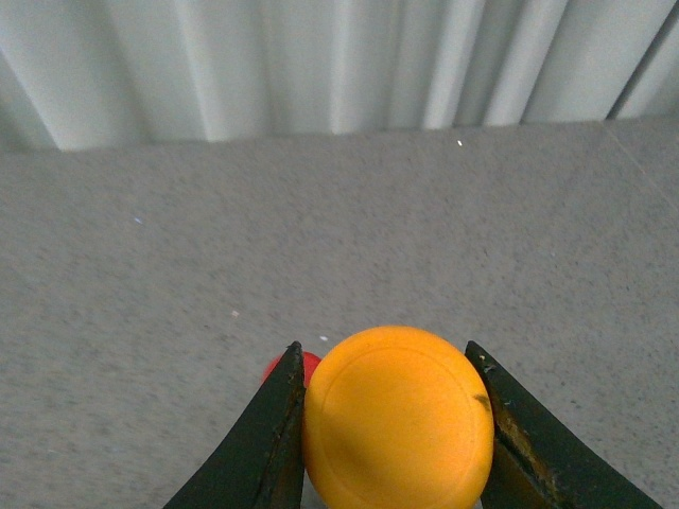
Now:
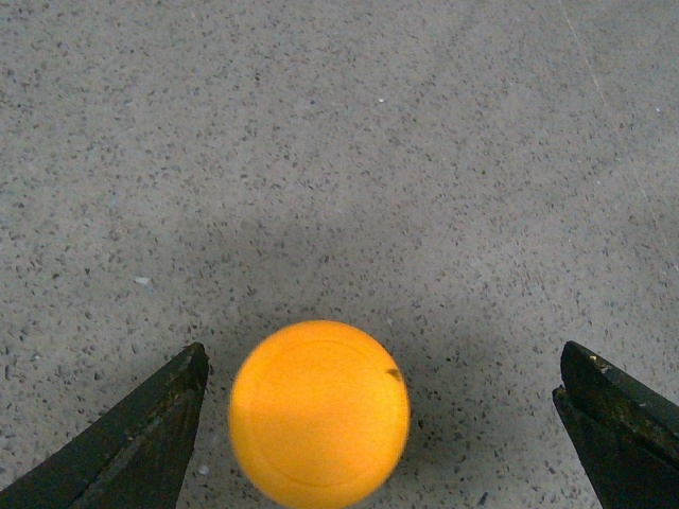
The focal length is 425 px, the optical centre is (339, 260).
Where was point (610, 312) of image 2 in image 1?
out of view
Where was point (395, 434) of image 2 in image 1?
moved
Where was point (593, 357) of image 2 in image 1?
on the gripper
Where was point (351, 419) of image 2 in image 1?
moved
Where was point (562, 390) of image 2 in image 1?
on the gripper
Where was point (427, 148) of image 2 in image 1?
[577, 284]
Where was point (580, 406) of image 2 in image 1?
on the gripper
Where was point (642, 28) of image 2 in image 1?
out of view
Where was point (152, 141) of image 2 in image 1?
[434, 298]
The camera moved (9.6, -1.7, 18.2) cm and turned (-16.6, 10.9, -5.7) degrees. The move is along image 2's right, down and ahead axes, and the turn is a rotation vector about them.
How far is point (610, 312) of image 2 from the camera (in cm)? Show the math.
Match in image 1: out of view, so can't triangulate
Depth ≈ 21.0 cm
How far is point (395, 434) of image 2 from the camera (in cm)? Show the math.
Match in image 1: it moved, so can't triangulate
Depth ≈ 8.5 cm
